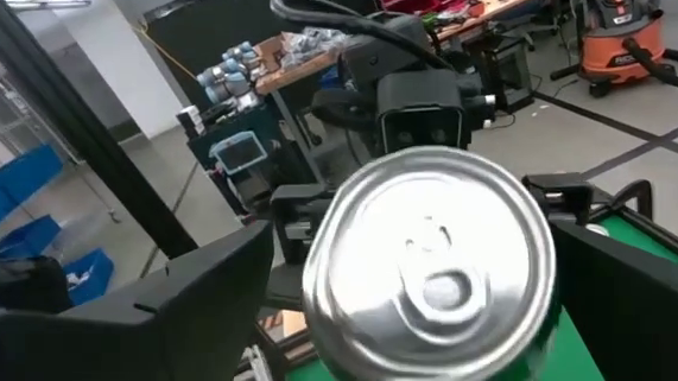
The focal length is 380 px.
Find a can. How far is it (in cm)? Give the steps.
Pixel: (431, 308)
Opposite edges: (305, 262), (555, 262)
Apparent span = 555 - 305 = 250 px
True span ≈ 5.8 cm
Depth = focal length * true span / apparent span = 380 * 5.8 / 250 = 8.8 cm
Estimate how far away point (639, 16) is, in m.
2.490
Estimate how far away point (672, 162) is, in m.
1.939
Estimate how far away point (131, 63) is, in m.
4.881
